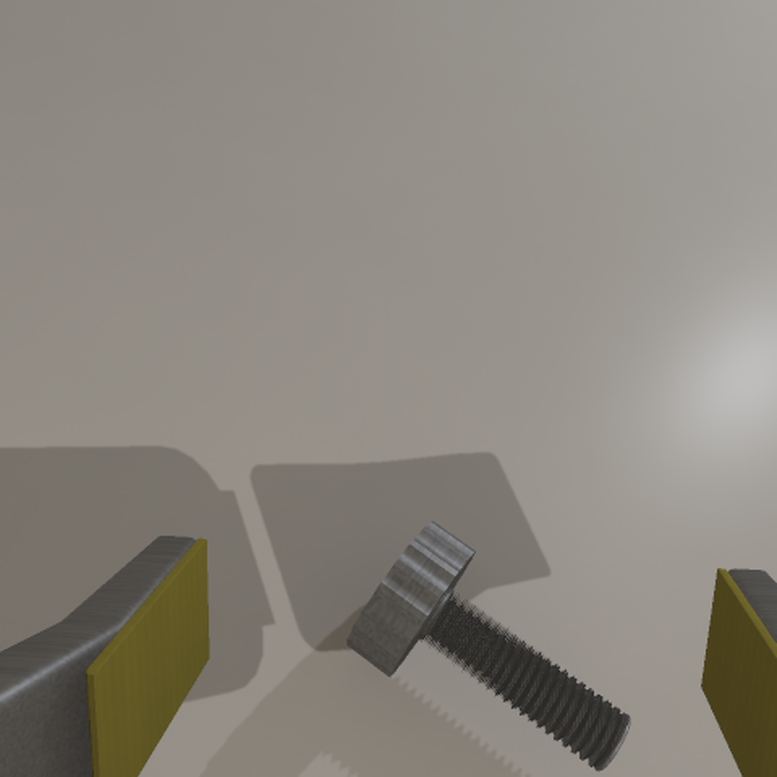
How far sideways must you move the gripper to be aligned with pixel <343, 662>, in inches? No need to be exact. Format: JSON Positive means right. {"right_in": -1}
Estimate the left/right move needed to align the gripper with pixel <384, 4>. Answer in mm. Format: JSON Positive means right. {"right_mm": -33}
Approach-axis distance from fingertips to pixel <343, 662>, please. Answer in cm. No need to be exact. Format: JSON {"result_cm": 2}
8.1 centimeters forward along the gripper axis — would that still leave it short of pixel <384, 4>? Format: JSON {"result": true}
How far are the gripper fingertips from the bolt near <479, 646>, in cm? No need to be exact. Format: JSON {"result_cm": 2}
